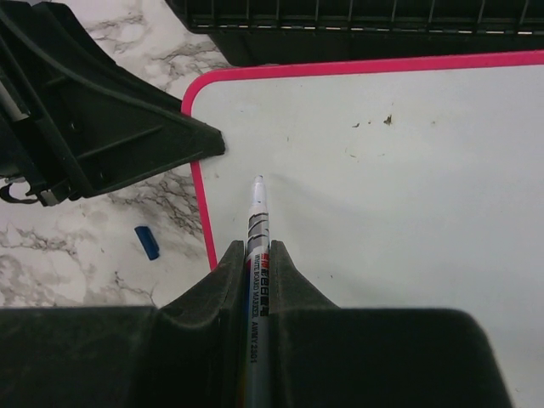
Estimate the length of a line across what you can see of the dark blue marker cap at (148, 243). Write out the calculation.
Actual size ≈ 4.1 cm
Edge pixels: (140, 226), (156, 258)
Apparent size = √((156 - 140)² + (258 - 226)²) = 36 px
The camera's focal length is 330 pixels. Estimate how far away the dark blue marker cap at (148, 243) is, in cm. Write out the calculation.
Depth = focal length · actual size / apparent size = 330 · 4.1 / 36 = 37.6 cm
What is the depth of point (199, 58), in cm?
40.5
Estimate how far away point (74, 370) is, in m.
0.033
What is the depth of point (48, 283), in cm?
40.6
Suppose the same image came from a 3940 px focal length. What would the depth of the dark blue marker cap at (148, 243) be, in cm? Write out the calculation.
Depth = focal length · actual size / apparent size = 3940 · 4.1 / 36 = 448.7 cm
